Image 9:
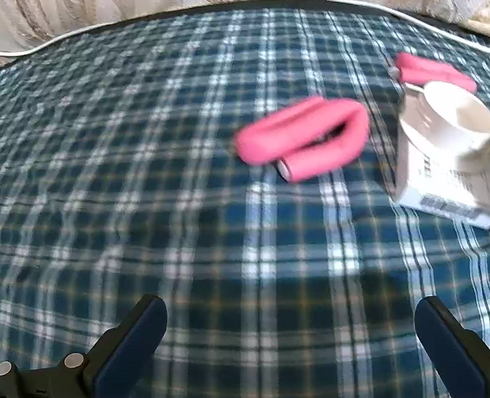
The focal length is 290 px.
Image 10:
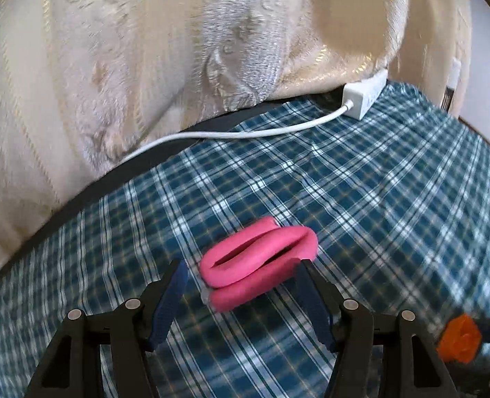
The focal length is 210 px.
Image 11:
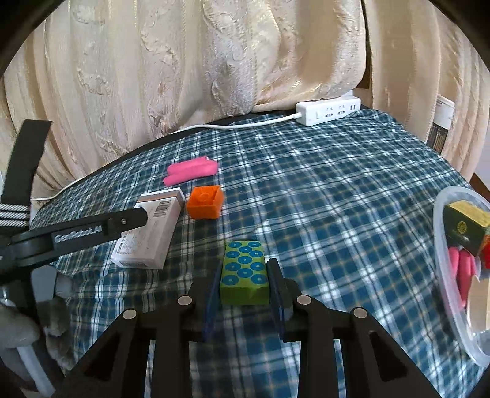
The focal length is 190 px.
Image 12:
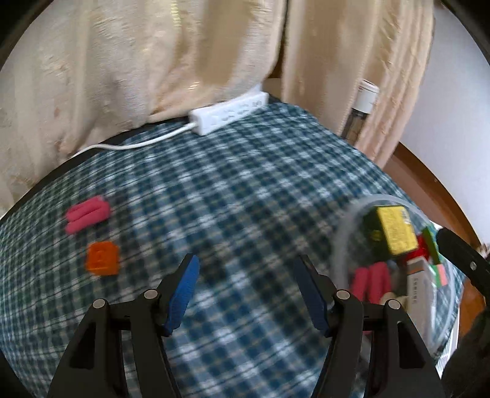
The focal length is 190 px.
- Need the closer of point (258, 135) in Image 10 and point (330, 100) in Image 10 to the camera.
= point (258, 135) in Image 10
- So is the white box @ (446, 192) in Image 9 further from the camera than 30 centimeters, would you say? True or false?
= False
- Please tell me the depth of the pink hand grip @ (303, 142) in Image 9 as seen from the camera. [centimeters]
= 15.2
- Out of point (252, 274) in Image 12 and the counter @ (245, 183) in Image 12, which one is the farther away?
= counter @ (245, 183) in Image 12
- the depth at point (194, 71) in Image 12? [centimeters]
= 29.8
